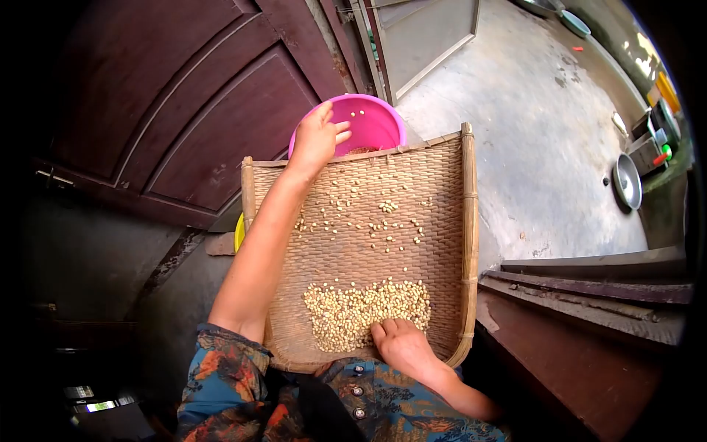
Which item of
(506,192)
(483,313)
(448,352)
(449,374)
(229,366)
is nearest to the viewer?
(229,366)

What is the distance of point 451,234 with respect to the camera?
1.157 feet

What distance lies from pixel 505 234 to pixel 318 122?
33.74 inches

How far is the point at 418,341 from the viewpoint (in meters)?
0.292

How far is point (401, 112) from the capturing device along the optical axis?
3.161ft

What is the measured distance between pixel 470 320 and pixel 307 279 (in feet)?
0.995

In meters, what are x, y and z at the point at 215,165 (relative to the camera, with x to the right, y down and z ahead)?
(-0.468, -0.184, 0.637)

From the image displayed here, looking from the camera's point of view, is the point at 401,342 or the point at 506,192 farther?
the point at 506,192

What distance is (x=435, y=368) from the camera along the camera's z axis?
26.1 centimetres

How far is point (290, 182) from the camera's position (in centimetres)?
26.4

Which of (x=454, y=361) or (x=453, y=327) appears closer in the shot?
(x=454, y=361)

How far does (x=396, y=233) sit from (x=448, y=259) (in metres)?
0.106

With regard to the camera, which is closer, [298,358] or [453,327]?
[453,327]

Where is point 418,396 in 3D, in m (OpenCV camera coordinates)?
(0.073, 0.205, 0.197)

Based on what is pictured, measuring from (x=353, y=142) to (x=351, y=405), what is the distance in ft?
2.754

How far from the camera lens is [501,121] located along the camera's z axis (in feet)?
2.946

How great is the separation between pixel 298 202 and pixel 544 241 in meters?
1.049

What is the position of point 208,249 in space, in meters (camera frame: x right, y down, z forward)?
(-0.770, 0.149, 1.002)

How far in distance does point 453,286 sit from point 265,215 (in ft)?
0.976

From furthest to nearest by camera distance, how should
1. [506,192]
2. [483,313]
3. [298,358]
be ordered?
[506,192] → [483,313] → [298,358]

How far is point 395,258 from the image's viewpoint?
16.05 inches

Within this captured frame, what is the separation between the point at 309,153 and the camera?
27.2 cm

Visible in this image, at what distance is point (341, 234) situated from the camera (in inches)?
16.75
